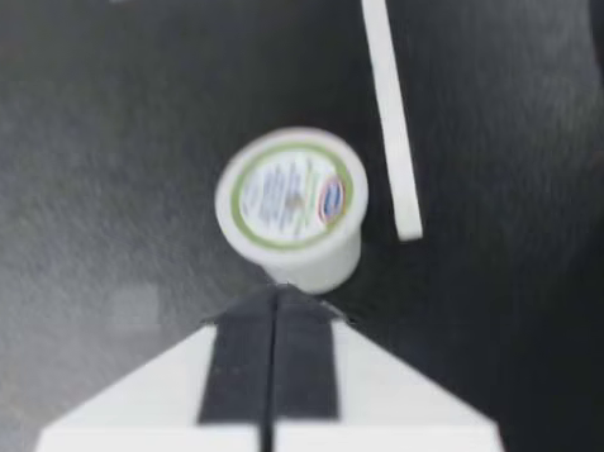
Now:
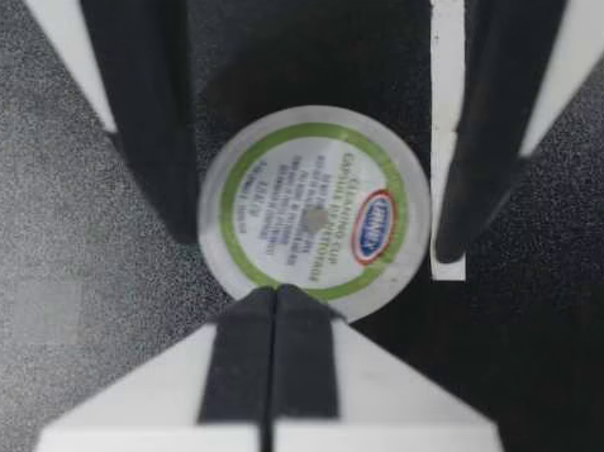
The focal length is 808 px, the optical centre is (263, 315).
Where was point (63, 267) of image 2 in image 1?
[140, 279]
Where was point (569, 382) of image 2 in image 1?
[496, 293]
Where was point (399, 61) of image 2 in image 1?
[351, 106]
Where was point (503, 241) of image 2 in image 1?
[437, 208]
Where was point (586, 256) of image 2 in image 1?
[497, 208]
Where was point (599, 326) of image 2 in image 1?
[512, 252]
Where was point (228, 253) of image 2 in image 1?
[240, 232]
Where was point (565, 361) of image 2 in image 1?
[491, 279]
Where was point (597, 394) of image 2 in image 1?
[517, 297]
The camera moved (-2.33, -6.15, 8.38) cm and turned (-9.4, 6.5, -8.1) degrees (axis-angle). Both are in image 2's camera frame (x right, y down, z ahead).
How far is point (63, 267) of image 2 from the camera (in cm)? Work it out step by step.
In image 1: (140, 279)
Lens distortion: small
Without the rotation = (140, 279) rotated by (9.4, -6.5, 8.1) degrees = (57, 117)
Shift in y = 117 - 267 = -150 px
Pixels from centre = 117 - 315 = -198 px
Depth = (focal length * move down - pixels from centre * move ahead) / shift = (808 * (-6.15) - (-198) * 8.38) / (-150) = (-4969.2 - (-1659.24)) / (-150) = -3309.96 / (-150) = 22.1 cm
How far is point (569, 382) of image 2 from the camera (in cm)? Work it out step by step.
In image 1: (496, 293)
Lens distortion: small
Without the rotation = (496, 293) rotated by (9.4, -6.5, 8.1) degrees = (412, 188)
Shift in y = 188 - 382 = -194 px
Pixels from centre = 188 - 315 = -127 px
Depth = (focal length * move down - pixels from centre * move ahead) / shift = (808 * (-6.15) - (-127) * 8.38) / (-194) = (-4969.2 - (-1064.26)) / (-194) = -3904.94 / (-194) = 20.1 cm
